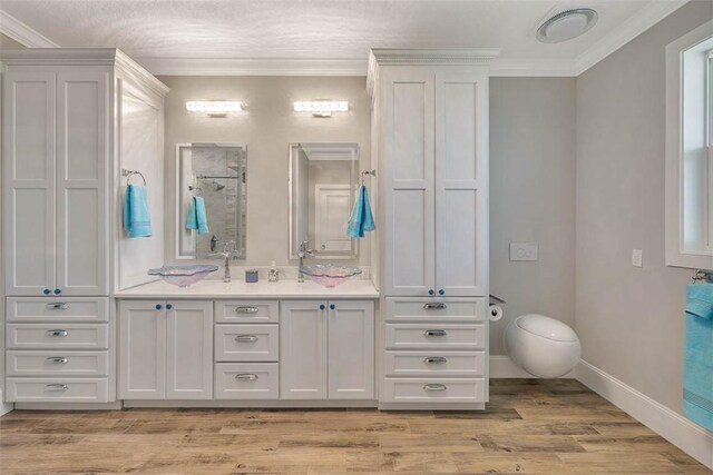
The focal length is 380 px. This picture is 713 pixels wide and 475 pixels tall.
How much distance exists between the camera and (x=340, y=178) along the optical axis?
3.16 meters

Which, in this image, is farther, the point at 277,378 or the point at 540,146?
the point at 540,146

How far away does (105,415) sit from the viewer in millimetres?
2543

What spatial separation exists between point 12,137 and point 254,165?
5.11ft

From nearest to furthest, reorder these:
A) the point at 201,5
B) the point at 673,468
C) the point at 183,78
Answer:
the point at 673,468, the point at 201,5, the point at 183,78

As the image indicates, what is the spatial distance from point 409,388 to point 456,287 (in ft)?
2.45

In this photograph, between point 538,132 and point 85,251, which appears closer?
point 85,251

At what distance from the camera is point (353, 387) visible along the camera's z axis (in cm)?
259

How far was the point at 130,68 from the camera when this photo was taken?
8.78 ft

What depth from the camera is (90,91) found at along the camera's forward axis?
254cm

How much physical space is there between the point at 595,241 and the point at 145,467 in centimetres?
329

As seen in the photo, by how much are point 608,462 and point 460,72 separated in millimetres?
2453

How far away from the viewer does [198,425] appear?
2428 millimetres

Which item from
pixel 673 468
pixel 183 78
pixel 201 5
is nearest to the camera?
pixel 673 468

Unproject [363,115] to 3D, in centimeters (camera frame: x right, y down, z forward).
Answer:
(6, -102, 319)

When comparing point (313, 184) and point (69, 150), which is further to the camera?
point (313, 184)

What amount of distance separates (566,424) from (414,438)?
102 cm

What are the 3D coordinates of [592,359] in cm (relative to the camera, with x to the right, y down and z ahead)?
(184, 95, 299)

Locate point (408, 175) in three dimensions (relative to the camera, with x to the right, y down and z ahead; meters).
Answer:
(0.34, -0.41, 2.55)

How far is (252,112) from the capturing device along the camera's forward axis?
318cm

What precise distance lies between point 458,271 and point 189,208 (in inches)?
86.8

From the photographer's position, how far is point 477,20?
2.57m

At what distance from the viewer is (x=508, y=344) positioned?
2.94 meters
